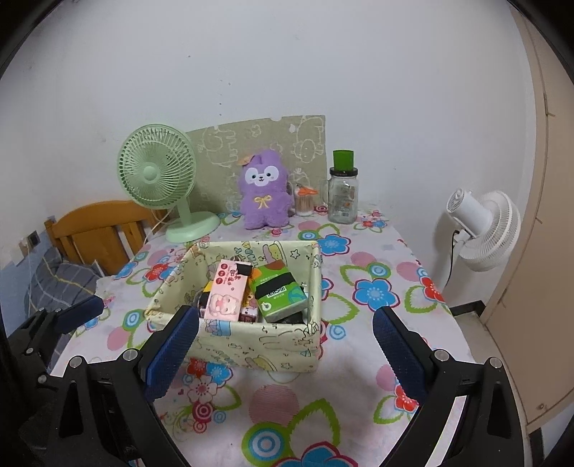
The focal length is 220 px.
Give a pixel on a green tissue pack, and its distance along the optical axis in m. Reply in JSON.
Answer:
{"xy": [278, 293], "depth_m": 0.246}

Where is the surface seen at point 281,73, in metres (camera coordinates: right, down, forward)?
(-0.012, -0.485, 0.481)

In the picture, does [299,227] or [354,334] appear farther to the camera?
[299,227]

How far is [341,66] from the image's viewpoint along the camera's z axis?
460mm

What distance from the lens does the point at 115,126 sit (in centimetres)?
52.8

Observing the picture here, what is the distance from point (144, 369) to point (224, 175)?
0.659 meters

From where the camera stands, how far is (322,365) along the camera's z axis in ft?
0.800

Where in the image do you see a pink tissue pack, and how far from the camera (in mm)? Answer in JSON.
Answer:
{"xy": [225, 293], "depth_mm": 244}

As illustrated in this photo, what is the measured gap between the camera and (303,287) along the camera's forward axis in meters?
0.340

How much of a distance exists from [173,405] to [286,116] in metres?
0.684

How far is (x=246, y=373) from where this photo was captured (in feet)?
0.790

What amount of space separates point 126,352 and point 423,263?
3.180ft

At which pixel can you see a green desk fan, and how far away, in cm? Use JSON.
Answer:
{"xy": [159, 176], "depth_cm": 42.2}

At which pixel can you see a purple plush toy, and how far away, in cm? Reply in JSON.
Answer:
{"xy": [264, 190], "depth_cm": 54.9}

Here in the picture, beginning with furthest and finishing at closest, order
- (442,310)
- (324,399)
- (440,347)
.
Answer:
(442,310)
(440,347)
(324,399)

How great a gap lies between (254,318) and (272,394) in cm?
9.5

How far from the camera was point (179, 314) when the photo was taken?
96 millimetres

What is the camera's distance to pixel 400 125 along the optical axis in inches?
21.14

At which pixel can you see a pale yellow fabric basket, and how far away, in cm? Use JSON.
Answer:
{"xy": [250, 341], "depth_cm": 20.1}

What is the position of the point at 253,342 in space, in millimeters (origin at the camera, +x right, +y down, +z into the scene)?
(-32, 95, 203)

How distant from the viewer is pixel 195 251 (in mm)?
326

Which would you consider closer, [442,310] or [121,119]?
[442,310]

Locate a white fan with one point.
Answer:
[484,230]
